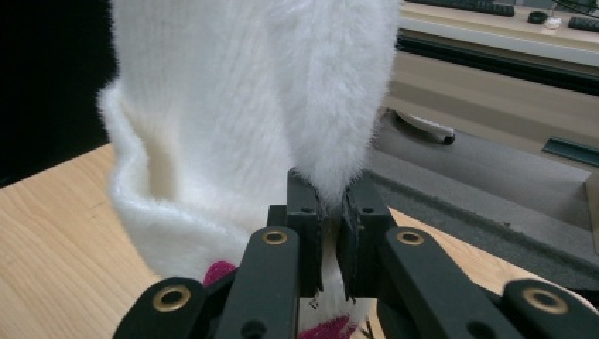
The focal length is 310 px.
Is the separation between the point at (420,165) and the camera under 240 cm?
Yep.
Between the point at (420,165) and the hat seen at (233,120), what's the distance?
162.2 cm.
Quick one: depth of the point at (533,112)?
113.3 cm.
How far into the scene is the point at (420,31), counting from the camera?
118.4 cm.
